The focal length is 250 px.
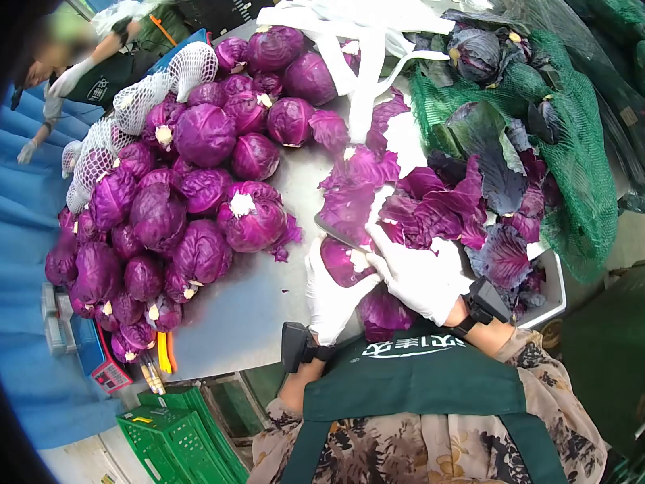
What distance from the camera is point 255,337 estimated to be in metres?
0.451

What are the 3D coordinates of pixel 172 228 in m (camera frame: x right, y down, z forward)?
(-0.236, -0.022, 0.335)

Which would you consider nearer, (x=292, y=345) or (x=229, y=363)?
(x=292, y=345)

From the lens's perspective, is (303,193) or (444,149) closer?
(444,149)

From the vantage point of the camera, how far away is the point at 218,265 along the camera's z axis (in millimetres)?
414

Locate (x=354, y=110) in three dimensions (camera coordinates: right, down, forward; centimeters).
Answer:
(5.6, -25.6, 42.9)

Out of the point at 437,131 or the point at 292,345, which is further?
the point at 437,131

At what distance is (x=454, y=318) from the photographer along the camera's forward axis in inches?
11.09

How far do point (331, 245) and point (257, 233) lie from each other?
0.398 feet

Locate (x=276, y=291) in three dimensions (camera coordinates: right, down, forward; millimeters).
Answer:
(-89, 93, 458)

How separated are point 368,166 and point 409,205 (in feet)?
0.366

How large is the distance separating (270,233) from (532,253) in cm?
50.6

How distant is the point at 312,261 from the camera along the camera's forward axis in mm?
360

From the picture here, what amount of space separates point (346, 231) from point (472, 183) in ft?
0.696

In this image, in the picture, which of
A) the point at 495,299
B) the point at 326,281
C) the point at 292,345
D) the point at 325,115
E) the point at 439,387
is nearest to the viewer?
the point at 439,387

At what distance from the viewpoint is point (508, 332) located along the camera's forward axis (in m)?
0.262

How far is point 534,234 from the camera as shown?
34.0 centimetres

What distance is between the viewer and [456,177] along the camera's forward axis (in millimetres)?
389

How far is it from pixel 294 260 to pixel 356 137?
0.875 feet

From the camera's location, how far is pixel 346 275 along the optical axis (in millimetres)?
342

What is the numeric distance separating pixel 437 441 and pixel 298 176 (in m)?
0.480

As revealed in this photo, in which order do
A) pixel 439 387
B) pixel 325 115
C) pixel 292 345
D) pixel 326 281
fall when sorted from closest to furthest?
pixel 439 387 → pixel 292 345 → pixel 326 281 → pixel 325 115

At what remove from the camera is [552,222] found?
346 mm
